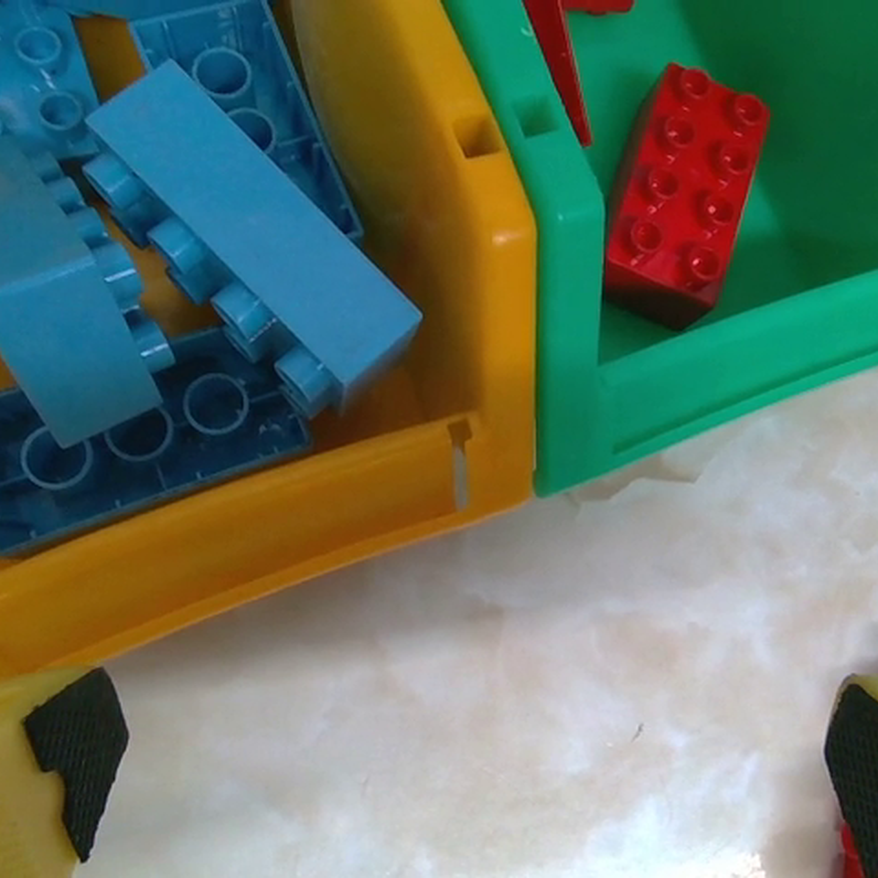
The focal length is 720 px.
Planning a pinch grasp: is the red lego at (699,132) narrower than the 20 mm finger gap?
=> nope
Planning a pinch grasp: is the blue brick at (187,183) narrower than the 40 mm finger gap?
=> yep
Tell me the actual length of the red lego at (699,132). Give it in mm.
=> 65 mm
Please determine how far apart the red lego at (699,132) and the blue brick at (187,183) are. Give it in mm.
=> 135 mm
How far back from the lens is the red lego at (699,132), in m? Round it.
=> 0.19 m
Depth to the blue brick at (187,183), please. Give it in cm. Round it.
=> 12 cm
